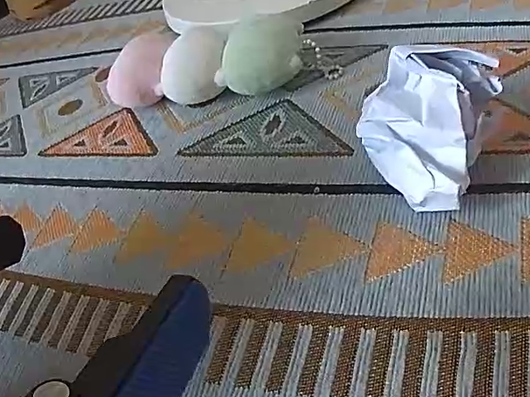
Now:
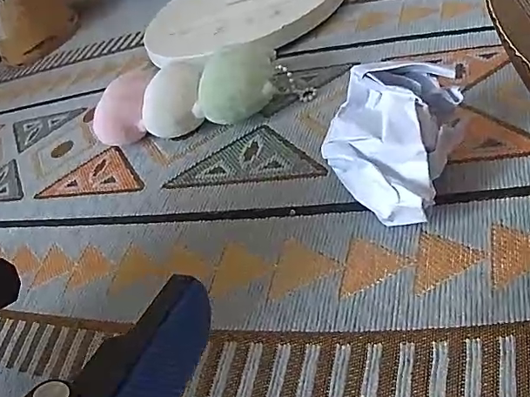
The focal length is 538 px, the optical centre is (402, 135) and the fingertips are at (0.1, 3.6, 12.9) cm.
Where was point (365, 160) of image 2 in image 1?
[402, 143]
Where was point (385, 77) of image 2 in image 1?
[428, 59]
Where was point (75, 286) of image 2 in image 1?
[79, 250]
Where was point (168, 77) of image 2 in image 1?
[191, 42]
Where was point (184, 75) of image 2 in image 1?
[208, 41]
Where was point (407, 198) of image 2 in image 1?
[443, 183]
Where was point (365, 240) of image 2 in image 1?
[392, 225]
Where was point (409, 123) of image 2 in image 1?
[450, 108]
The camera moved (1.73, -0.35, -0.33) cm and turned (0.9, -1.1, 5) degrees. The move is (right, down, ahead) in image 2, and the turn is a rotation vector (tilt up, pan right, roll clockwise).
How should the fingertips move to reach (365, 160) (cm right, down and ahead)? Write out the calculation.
In image 1: (402, 143)
Lens distortion: small
Without the rotation = (402, 143) rotated by (-0.9, 1.1, -5) degrees = (413, 151)
Disparity in x = 413 - 365 = 48 px
Pixels from centre = 413 - 402 = 11 px
Depth = (focal length * move right - pixels from centre * move ahead) / disparity = (538 * 1.73 - 11 * (-0.33)) / 48 = (930.74 - (-3.63)) / 48 = 934.37 / 48 = 19.5 cm
Right of the camera = (x - centre x) * depth / focal length = (365 - 402) * 19.5 / 538 = -1.3 cm
Down from the camera = (y - centre y) * depth / focal length = (160 - 135) * 19.5 / 538 = 0.9 cm
Offset = (right, down, depth) - fingertips = (-1.3, 0.9, 19.5) - (0.1, 3.6, 12.9) = (-1.4, -2.7, 6.6) cm
Between the fingers? no
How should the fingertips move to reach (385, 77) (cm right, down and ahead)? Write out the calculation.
In image 1: (428, 59)
Lens distortion: small
Without the rotation = (428, 59) rotated by (-0.9, 1.1, -5) degrees = (432, 65)
Disparity in x = 432 - 385 = 47 px
Pixels from centre = 432 - 402 = 30 px
Depth = (focal length * move right - pixels from centre * move ahead) / disparity = (538 * 1.73 - 30 * (-0.33)) / 47 = (930.74 - (-9.9)) / 47 = 940.64 / 47 = 20.0 cm
Right of the camera = (x - centre x) * depth / focal length = (385 - 402) * 20.0 / 538 = -0.6 cm
Down from the camera = (y - centre y) * depth / focal length = (77 - 135) * 20.0 / 538 = -2.2 cm
Offset = (right, down, depth) - fingertips = (-0.6, -2.2, 20.0) - (0.1, 3.6, 12.9) = (-0.7, -5.8, 7.1) cm
Between the fingers? no
